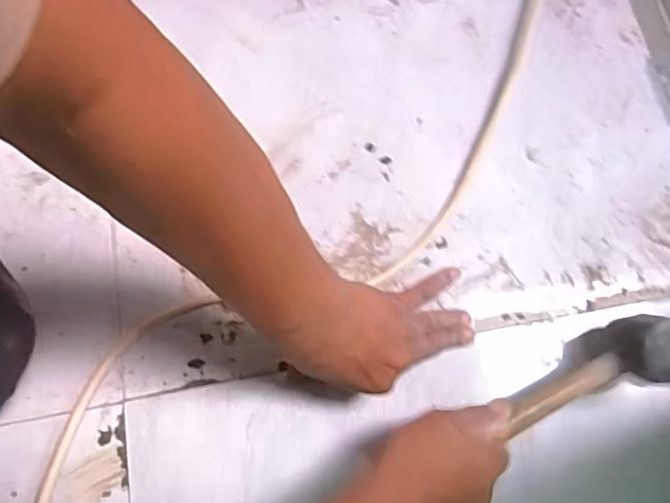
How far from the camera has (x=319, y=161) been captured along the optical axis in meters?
0.579

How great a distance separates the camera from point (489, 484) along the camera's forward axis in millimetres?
409

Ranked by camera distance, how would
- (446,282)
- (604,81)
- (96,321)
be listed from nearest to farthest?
(446,282)
(96,321)
(604,81)

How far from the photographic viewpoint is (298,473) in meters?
0.492

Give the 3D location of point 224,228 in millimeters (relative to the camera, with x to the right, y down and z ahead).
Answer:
(-53, -11, 272)

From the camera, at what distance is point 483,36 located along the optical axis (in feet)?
2.009

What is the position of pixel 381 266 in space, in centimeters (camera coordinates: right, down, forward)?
(4.6, 1.5, 54.4)

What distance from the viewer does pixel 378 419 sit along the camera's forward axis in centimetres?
50.0

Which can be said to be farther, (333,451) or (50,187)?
(50,187)

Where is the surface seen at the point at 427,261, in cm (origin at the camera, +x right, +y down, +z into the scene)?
(9.2, 1.0, 54.7)

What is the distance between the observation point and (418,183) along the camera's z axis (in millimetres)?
568

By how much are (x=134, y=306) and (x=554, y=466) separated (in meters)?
0.430

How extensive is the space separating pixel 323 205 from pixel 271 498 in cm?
27.7

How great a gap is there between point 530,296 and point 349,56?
32.3 centimetres

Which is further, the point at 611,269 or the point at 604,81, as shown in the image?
the point at 604,81

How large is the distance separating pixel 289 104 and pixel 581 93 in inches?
12.45

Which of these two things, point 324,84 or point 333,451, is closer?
point 333,451

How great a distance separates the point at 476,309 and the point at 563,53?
12.27 inches

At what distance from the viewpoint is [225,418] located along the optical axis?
1.678 ft

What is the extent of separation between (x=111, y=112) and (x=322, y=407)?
36.5 centimetres

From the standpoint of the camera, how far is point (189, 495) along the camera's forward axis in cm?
49.3

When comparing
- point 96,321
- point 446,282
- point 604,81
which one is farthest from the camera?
point 604,81

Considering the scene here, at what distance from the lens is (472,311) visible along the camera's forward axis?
531 millimetres
